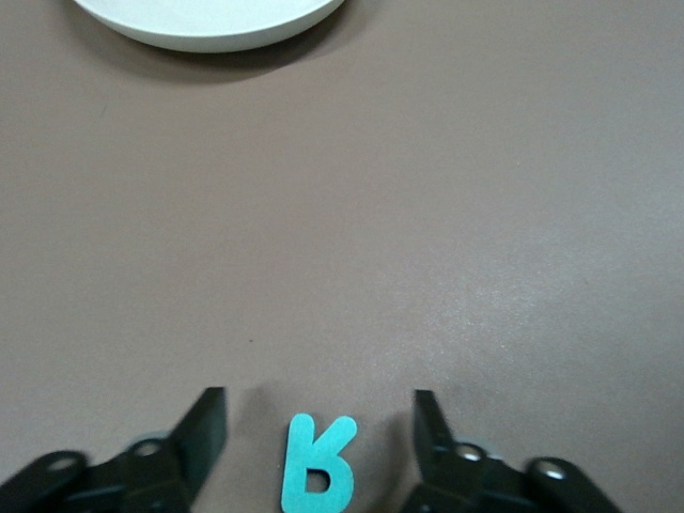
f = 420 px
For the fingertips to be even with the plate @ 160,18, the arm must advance 11.2cm.
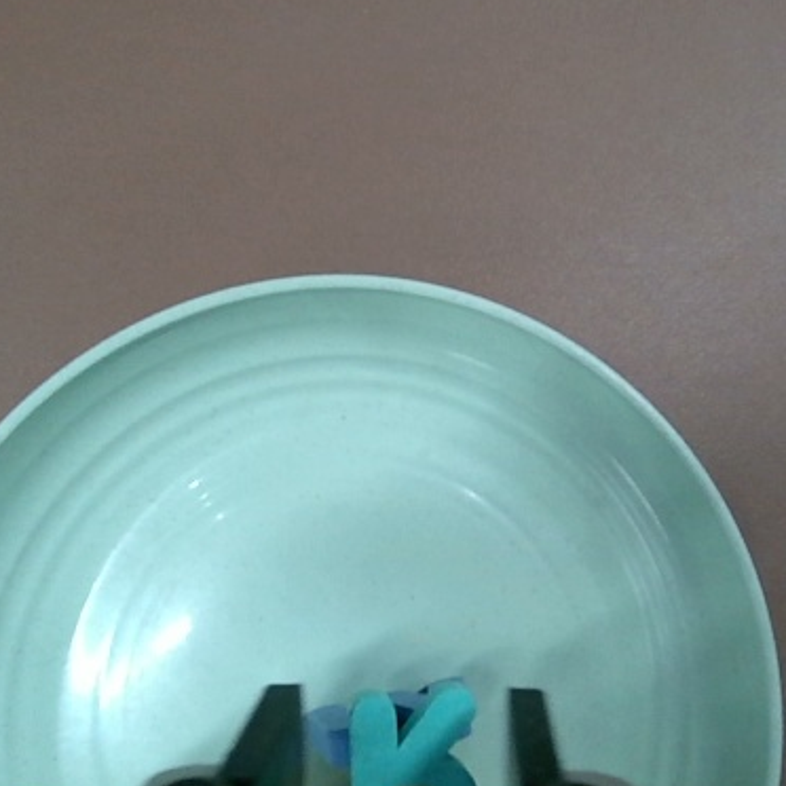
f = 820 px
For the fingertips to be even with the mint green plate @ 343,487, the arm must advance 5.0cm.
